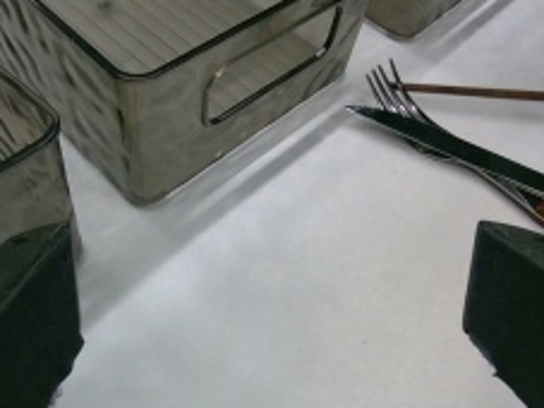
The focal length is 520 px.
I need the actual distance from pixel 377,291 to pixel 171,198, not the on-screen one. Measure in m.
Somewhere around 0.10 metres.
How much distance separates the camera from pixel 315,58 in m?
Its depth is about 0.26 metres.
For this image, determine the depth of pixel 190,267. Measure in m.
0.22 metres or so.
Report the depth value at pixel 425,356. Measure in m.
The depth is 0.21 metres.
